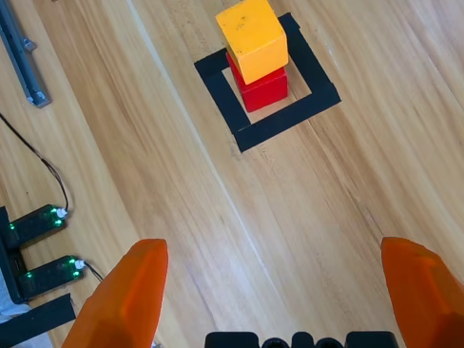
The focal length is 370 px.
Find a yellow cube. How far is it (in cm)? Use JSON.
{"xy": [251, 27], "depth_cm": 26.8}
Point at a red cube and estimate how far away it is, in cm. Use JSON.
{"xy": [267, 89], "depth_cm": 31.6}
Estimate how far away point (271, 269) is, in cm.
32.7
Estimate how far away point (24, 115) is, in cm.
36.8
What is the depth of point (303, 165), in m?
0.33
